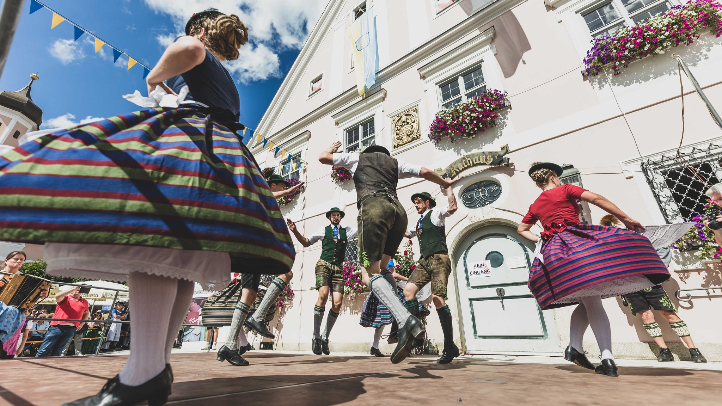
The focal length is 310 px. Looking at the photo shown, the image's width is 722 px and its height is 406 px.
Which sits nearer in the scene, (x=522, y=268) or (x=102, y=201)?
(x=102, y=201)

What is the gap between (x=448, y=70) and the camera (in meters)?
7.77

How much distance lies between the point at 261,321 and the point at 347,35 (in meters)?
11.3

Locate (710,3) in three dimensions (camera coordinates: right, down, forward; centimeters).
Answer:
(521, -297, 462)

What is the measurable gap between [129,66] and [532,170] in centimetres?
898

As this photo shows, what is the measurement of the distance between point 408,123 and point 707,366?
649cm

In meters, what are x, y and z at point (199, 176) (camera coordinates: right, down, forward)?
(-0.54, -0.09, 1.03)

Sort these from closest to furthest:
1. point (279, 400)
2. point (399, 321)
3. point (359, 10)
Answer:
point (279, 400)
point (399, 321)
point (359, 10)

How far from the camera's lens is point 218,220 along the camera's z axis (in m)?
0.98

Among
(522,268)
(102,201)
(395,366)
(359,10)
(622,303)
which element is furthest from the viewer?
(359,10)

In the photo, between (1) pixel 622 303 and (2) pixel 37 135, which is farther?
(1) pixel 622 303

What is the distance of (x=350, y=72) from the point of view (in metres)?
10.8

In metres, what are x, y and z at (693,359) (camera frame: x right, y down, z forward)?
(3.88, 1.82, 3.62)

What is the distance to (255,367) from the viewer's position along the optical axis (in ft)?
8.21

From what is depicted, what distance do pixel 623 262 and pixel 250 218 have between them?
2.41 m

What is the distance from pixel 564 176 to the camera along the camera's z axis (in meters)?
5.14

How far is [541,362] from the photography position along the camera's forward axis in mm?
3449

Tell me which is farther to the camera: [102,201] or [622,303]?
[622,303]

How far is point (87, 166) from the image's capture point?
900 millimetres

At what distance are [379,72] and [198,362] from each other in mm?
8642

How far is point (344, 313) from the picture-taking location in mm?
7215

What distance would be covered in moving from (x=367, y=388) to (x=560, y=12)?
791cm

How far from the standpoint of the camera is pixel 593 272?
2121 millimetres
